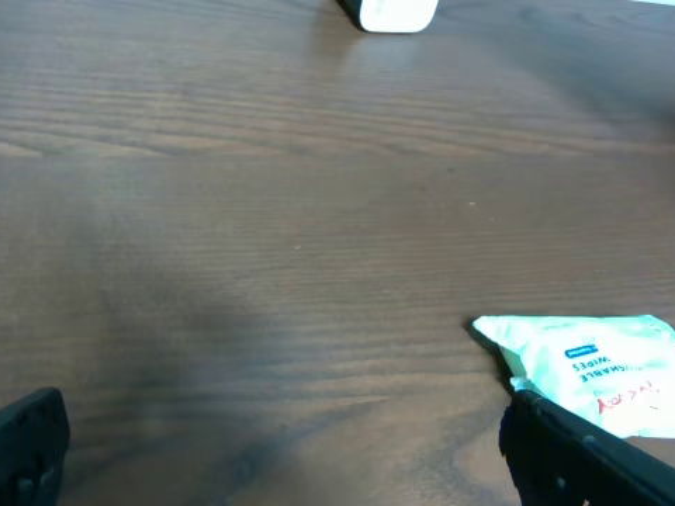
> If the end effector travels 0.052 m straight along where it's pointed, does it stop short of the pack located at <613, 367>? Format: JSON
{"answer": true}
> You're trying to reach the pack located at <613, 367>. Move left or right? Format: JSON
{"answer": "right"}
